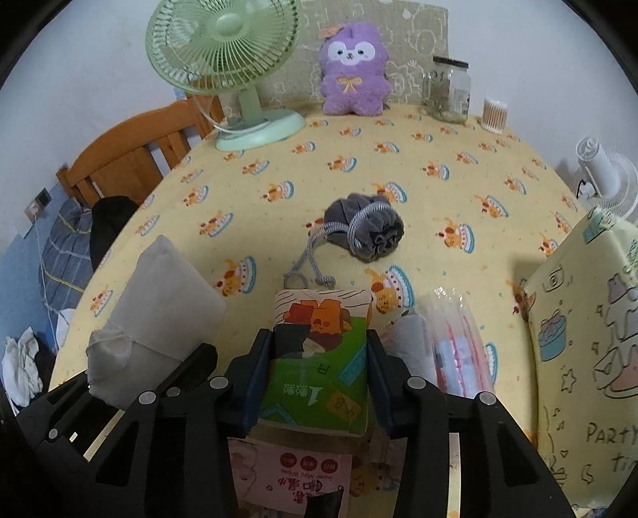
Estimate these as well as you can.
the surface at [346, 242] camera range (centimeters):
18.3
farthest of the surface at [507, 388] and the surface at [148, 393]:
surface at [507, 388]
front-most of the surface at [237, 305], the surface at [423, 393]:
surface at [423, 393]
deeper object, the surface at [347, 203] vs the surface at [121, 265]:
surface at [121, 265]
real distance the surface at [507, 388] to the surface at [346, 242] (centimeters):
15.7
d(the surface at [148, 393], the surface at [423, 393]) (centimeters):
9.3
